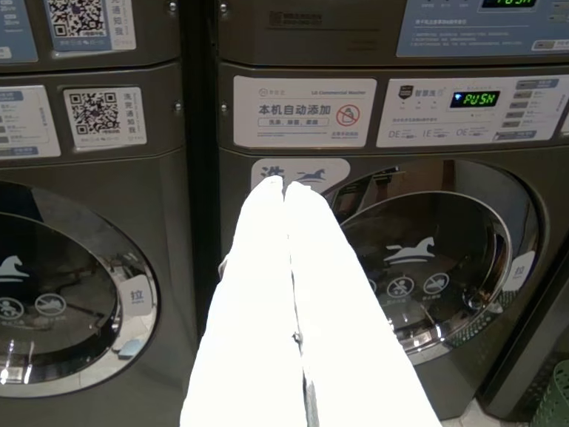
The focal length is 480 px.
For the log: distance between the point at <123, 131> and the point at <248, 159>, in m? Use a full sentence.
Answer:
In the real scene, the point at <123, 131> and the point at <248, 159> are separated by 0.183 m, point to point.
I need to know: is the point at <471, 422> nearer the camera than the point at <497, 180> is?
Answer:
nope
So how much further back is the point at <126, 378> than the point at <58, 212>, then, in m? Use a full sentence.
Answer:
From the camera, the point at <126, 378> is more distant than the point at <58, 212> by 0.273 m.
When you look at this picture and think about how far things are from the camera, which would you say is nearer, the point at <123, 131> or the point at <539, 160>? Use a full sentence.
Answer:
From the camera's viewpoint, the closer of the point at <123, 131> and the point at <539, 160> is the point at <123, 131>.
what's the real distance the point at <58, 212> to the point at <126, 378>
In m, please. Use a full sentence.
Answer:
The straight-line distance between the point at <58, 212> and the point at <126, 378> is 0.448 m.
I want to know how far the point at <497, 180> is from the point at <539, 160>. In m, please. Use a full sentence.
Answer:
The real-world distance between the point at <497, 180> and the point at <539, 160> is approximately 0.068 m.
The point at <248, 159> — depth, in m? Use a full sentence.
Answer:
The image puts the point at <248, 159> at a depth of 0.718 m.
